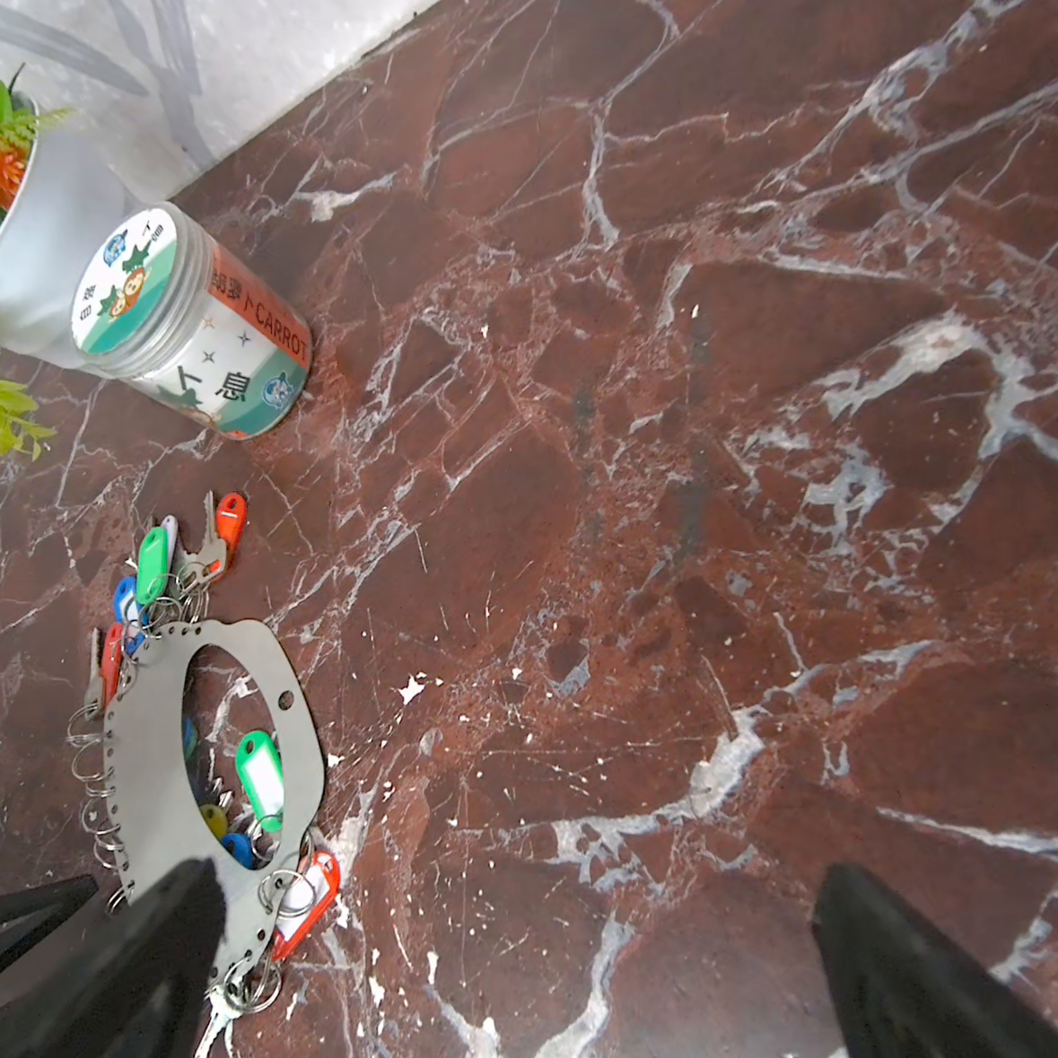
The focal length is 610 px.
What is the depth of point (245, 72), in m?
0.442
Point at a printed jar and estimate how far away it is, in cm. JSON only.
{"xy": [183, 327], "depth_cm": 28.5}
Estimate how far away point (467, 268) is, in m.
0.317
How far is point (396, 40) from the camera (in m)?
0.393
